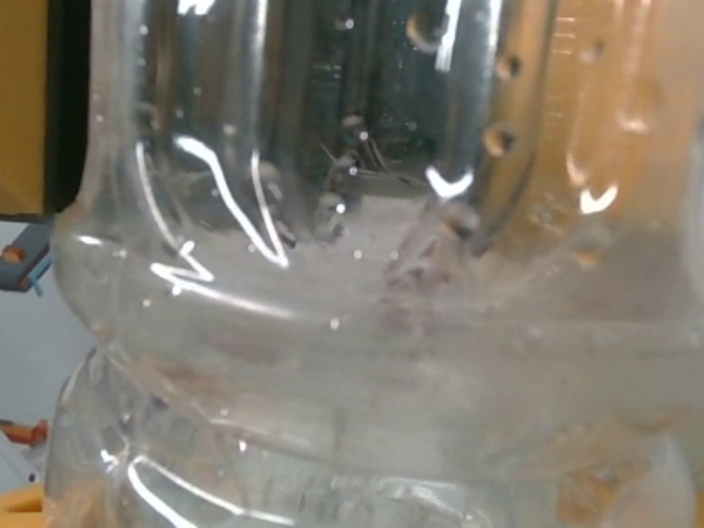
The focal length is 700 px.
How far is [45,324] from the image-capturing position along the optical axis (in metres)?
0.730

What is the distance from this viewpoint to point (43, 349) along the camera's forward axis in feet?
2.435

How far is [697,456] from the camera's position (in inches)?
20.16

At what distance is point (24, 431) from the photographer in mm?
775

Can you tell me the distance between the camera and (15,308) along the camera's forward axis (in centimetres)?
71.0
